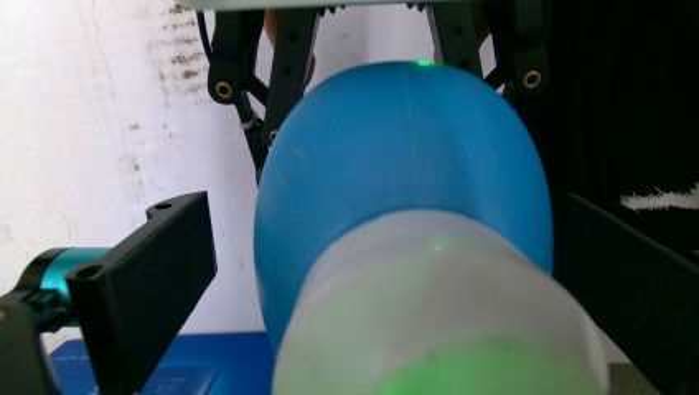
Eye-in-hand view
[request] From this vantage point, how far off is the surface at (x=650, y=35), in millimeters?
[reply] 278 millimeters
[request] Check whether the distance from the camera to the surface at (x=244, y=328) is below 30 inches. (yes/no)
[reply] Yes
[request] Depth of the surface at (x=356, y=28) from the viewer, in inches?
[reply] 10 inches
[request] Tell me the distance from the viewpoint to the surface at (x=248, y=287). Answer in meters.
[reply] 0.30 meters
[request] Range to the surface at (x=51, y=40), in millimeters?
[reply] 258 millimeters
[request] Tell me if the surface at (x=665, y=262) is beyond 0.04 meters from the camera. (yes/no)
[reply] Yes
